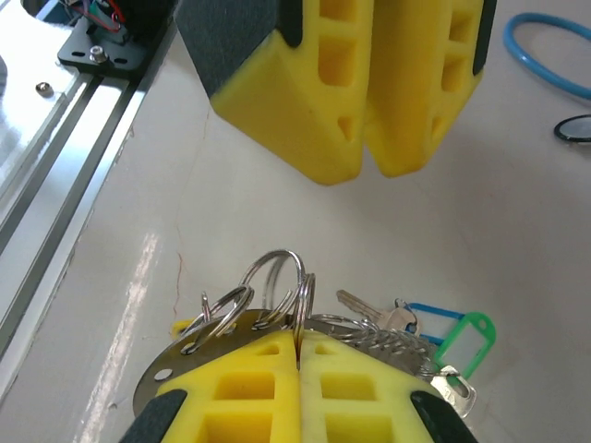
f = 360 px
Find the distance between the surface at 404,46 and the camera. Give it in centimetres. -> Roughly 10.0 centimetres from the viewpoint.
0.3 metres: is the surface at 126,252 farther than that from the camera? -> no
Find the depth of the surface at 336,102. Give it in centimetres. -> Estimated at 7.9 centimetres.
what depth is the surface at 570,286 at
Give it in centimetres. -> The surface at 570,286 sits about 24.2 centimetres away.
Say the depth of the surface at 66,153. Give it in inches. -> The surface at 66,153 sits about 10.1 inches away.
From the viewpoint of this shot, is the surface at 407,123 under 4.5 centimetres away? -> no
